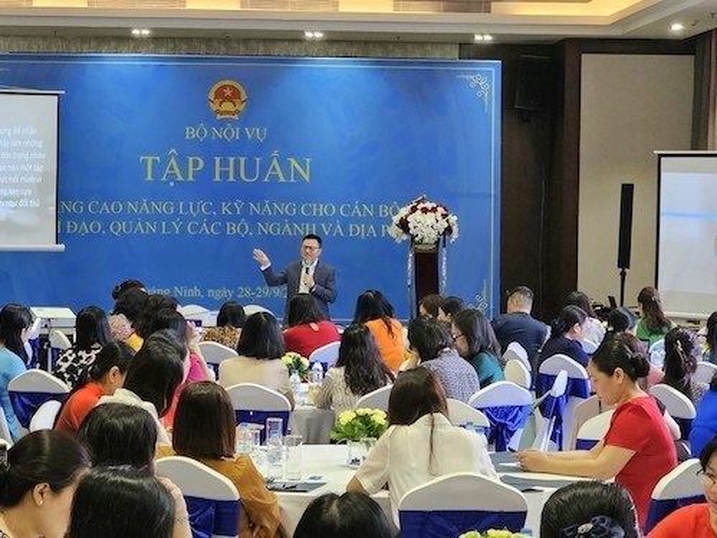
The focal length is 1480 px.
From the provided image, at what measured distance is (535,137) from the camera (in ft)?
51.6

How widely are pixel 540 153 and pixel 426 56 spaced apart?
66.2 inches

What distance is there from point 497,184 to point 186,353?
8013mm

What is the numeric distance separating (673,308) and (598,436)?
7.72 metres

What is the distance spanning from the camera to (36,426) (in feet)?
18.6

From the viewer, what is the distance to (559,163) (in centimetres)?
1536

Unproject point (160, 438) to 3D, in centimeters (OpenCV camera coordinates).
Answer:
(-67, 57, 495)

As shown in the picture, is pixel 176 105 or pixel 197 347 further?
pixel 176 105

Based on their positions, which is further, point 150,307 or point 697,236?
point 697,236

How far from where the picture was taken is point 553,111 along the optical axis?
15.6m

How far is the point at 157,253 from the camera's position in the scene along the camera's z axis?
13947 mm

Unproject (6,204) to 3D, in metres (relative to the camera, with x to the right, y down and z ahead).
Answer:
(-3.14, -0.57, 13.09)

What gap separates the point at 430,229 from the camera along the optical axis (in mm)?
11996

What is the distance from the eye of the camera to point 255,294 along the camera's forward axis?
14.1 meters

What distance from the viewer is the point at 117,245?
45.7 feet

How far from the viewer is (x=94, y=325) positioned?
7453mm

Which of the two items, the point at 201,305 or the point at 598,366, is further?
the point at 201,305

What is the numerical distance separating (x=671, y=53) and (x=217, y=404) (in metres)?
11.4

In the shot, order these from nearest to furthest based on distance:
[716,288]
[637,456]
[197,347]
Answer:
[637,456] → [197,347] → [716,288]

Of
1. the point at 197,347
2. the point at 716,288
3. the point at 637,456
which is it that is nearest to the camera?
the point at 637,456

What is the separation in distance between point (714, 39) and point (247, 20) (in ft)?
14.7

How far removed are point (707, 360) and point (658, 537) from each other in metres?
5.79

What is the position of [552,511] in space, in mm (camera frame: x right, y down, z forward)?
(385, 482, 2971)
